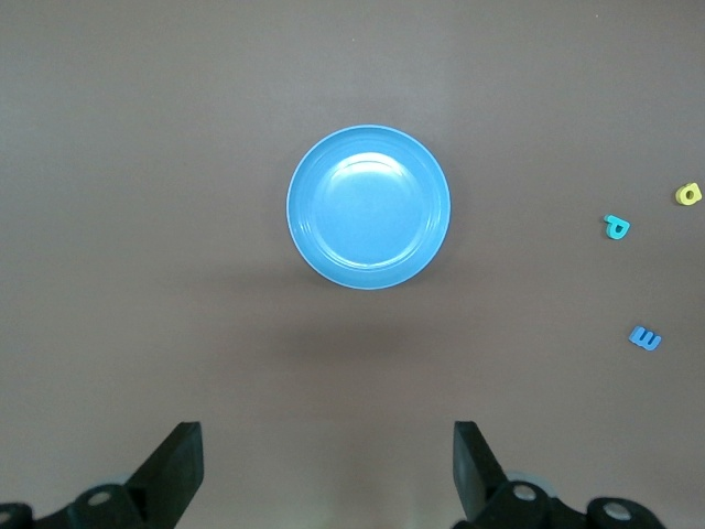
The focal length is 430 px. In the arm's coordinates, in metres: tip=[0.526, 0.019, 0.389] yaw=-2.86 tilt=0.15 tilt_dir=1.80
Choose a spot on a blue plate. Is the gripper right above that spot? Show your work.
Blue plate: at (368, 205)
Where the gripper would land: (349, 245)
Error right in the picture ≈ 0.025 m
Error up in the picture ≈ 0.049 m
Picture right, in the arm's axes = (cos(yaw), sin(yaw)) = (cos(-2.86), sin(-2.86)) = (-0.961, -0.278)
Picture up, in the arm's axes = (-sin(yaw), cos(yaw)) = (0.278, -0.961)
Move = error right × picture right + error up × picture up = 0.025 × (-0.961, -0.278) + 0.049 × (0.278, -0.961) = (-0.010, -0.054) m
New position = tip + move = (0.526, 0.019) + (-0.010, -0.054) = (0.516, -0.035) m
Distance to move = √((-0.010)² + (-0.054)²) = 0.055 m
Lined up (within 0.02 m)? 0.055 ≥ 0.02, so no
